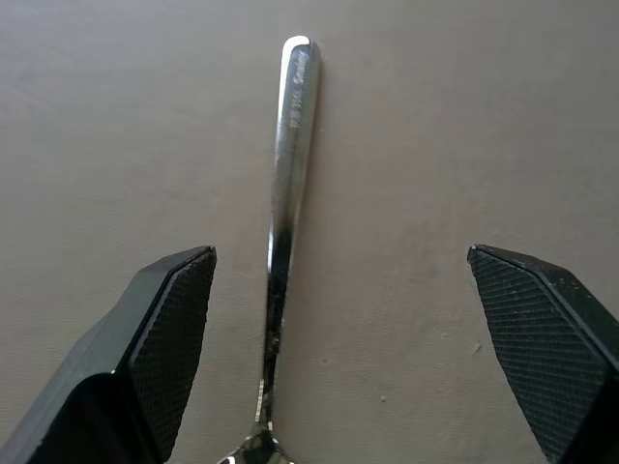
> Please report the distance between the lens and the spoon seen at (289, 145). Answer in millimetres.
~129mm.
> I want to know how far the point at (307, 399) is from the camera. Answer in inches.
~4.4in.
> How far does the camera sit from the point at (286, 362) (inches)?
~4.4in.
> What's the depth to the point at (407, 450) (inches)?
~4.3in.
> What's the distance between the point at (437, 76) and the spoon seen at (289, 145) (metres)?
~0.062m.
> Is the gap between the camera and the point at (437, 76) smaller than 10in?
Yes.
